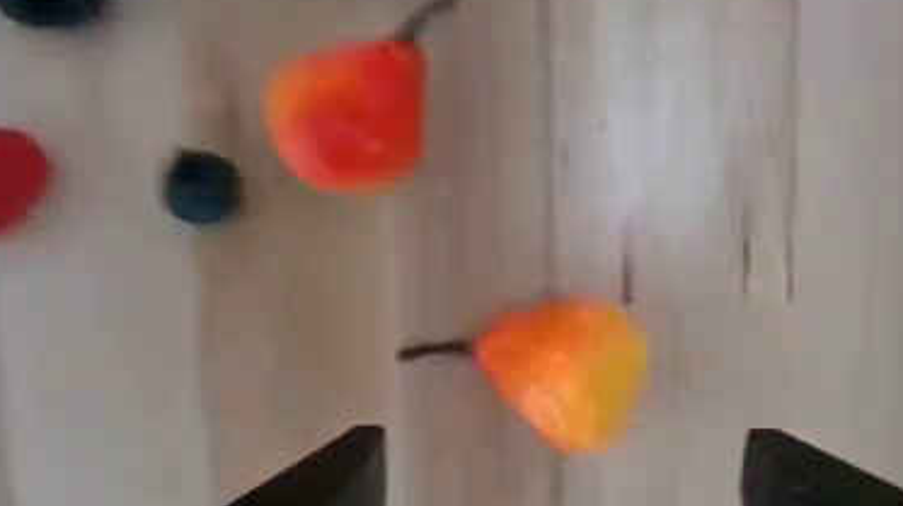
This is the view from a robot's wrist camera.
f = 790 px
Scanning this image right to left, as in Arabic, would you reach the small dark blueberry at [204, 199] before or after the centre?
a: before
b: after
b

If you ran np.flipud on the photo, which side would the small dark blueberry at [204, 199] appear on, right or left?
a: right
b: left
b

